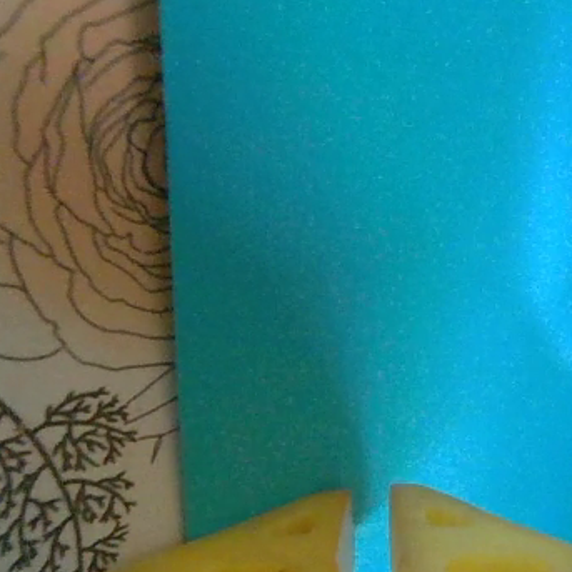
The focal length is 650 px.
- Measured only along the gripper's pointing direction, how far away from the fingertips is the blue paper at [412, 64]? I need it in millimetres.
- 14 millimetres
